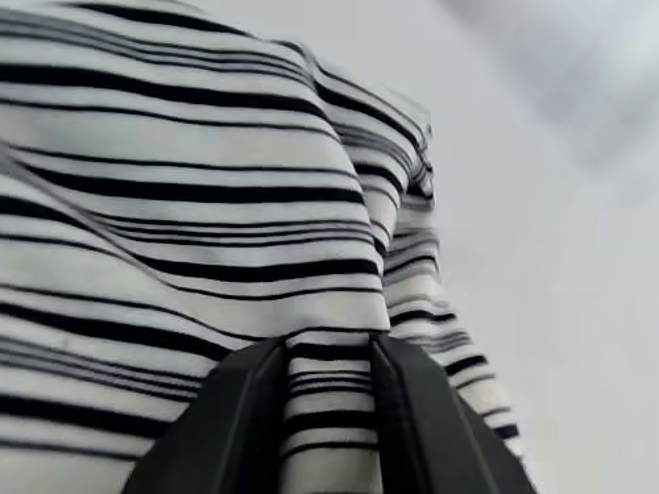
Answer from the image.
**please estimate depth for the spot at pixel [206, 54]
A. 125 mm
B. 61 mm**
A. 125 mm

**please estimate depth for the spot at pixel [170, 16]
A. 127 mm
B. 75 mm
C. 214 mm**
A. 127 mm

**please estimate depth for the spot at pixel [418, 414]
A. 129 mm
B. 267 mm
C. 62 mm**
C. 62 mm

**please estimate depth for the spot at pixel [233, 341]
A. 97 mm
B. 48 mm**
A. 97 mm

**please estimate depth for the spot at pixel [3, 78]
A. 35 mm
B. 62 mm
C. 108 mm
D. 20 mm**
C. 108 mm

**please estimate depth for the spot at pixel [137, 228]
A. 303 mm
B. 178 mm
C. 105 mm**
C. 105 mm

